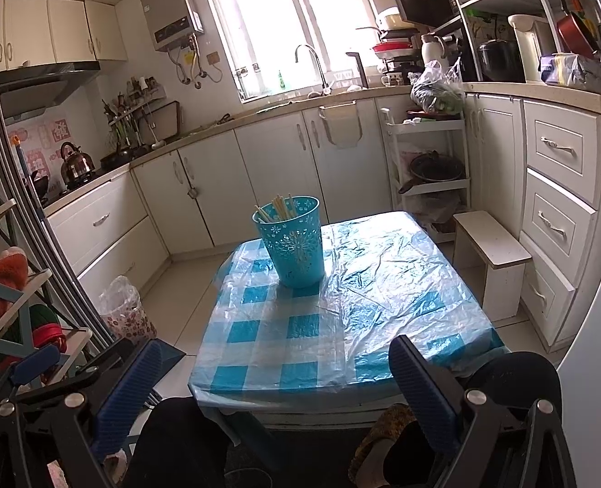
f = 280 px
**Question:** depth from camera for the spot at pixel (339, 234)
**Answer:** 29.5 inches

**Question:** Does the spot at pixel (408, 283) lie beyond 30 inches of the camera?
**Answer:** No

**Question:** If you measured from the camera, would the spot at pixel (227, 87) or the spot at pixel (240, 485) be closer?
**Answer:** The spot at pixel (240, 485)

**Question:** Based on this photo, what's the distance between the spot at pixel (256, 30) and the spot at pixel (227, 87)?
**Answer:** 20.1 inches

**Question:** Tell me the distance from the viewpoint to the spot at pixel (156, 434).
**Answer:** 12.6 inches

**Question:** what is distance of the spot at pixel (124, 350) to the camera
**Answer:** 5.8 inches

